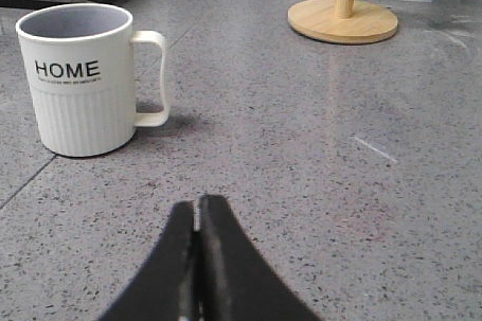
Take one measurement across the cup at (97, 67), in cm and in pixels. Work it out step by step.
Actual size ≈ 11.4 cm
Endpoints: (83, 3), (116, 148)
Apparent size = √((116 - 83)² + (148 - 3)²) = 149 px
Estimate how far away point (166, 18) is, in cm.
68.0
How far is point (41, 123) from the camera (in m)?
0.39
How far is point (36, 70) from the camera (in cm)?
36.3
